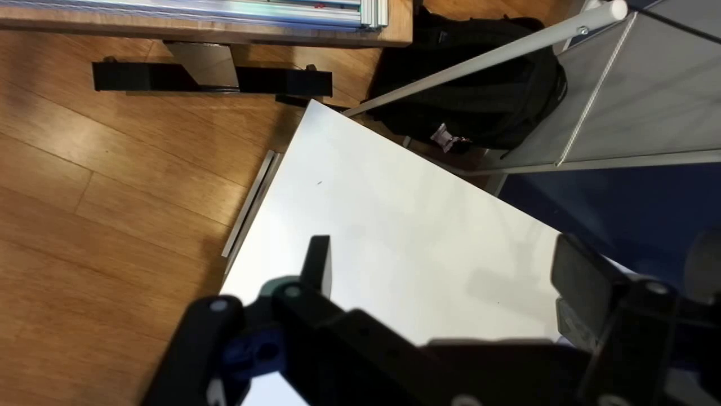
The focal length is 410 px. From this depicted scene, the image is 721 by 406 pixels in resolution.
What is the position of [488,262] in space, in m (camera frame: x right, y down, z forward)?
(0.216, 0.099, 0.709)

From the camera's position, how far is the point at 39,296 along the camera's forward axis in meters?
1.230

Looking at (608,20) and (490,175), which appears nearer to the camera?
(608,20)

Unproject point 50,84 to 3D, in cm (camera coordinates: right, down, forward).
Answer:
(-87.9, -33.8, 116.4)

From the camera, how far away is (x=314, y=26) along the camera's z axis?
1.570 feet

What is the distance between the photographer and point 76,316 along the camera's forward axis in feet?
4.144

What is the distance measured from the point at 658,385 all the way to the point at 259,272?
585 millimetres

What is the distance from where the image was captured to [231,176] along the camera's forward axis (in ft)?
4.300

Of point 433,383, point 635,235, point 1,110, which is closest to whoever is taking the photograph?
point 433,383

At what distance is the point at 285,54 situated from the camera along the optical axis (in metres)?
1.330

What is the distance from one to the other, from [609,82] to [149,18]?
88.8 cm

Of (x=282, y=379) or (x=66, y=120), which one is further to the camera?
(x=66, y=120)

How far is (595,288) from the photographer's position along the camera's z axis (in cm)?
13.1

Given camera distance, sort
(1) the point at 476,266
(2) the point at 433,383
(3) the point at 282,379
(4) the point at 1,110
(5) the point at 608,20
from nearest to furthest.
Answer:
(2) the point at 433,383 → (5) the point at 608,20 → (3) the point at 282,379 → (1) the point at 476,266 → (4) the point at 1,110

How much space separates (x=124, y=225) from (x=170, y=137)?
30.2 cm

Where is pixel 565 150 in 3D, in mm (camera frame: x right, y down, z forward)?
(460, -123, 939)

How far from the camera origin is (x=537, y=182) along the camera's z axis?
1028 mm

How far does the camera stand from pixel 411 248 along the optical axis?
0.671 metres

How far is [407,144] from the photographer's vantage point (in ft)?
4.495

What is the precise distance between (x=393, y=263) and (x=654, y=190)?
1.497 feet

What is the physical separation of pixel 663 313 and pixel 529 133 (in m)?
1.153

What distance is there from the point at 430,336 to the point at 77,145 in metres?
1.137

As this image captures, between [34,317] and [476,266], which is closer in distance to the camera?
[476,266]
